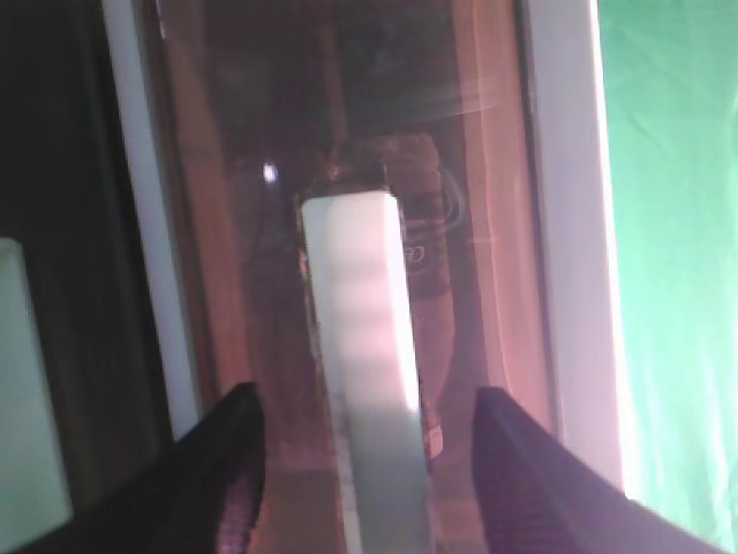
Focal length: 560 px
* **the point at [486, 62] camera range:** 12.1 centimeters.
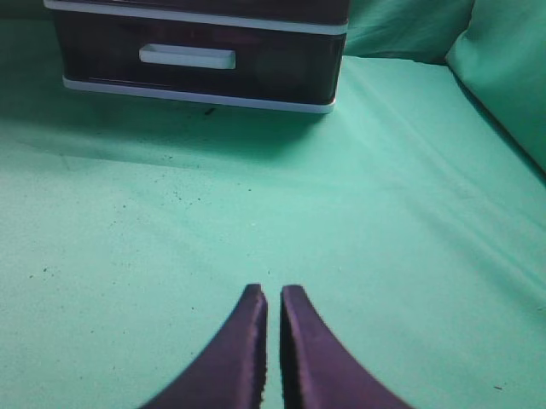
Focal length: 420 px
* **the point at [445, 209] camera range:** 37.2 centimeters.
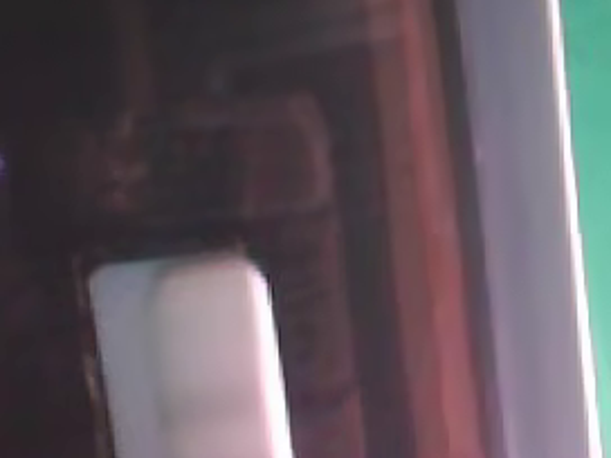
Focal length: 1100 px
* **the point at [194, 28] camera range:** 14.5 centimeters.
